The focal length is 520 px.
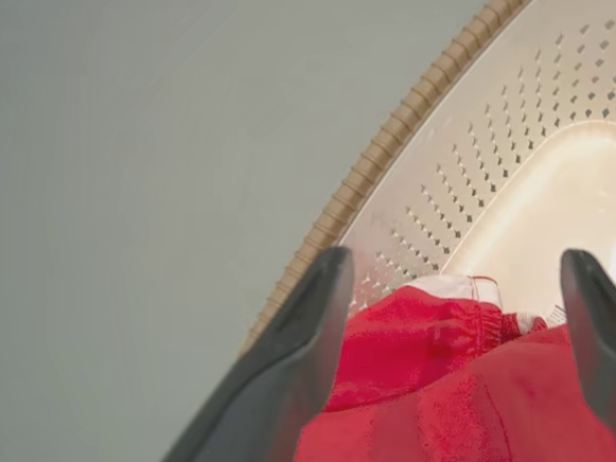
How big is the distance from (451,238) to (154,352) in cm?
20.8

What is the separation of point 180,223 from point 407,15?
0.21 meters

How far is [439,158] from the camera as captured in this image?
0.24 m

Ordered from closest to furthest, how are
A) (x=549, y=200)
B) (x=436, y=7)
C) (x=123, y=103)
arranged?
(x=549, y=200) < (x=436, y=7) < (x=123, y=103)

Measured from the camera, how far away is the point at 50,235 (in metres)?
0.40

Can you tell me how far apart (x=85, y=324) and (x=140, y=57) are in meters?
0.19

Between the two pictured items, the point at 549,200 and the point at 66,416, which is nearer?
the point at 549,200

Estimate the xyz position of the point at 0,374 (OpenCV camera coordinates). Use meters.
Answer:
(-0.199, 0.095, 0.394)

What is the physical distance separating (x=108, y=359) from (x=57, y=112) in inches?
7.08

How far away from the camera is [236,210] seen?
36.9cm

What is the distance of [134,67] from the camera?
0.41 m

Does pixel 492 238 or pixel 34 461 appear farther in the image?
pixel 34 461

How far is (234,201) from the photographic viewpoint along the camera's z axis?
0.37 metres

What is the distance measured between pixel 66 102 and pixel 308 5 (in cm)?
18.5

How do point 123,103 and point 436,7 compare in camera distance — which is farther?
point 123,103

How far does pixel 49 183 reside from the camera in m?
0.41

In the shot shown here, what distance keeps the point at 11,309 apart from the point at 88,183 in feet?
0.32

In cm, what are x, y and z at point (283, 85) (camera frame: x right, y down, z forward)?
(-1.5, -10.1, 37.6)

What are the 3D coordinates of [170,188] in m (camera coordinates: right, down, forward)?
(-0.090, -0.029, 0.385)

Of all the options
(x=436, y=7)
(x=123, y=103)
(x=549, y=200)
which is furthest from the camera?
(x=123, y=103)

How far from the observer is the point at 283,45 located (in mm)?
382

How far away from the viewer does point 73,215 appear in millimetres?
401

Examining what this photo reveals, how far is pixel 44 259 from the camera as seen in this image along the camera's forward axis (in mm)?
401
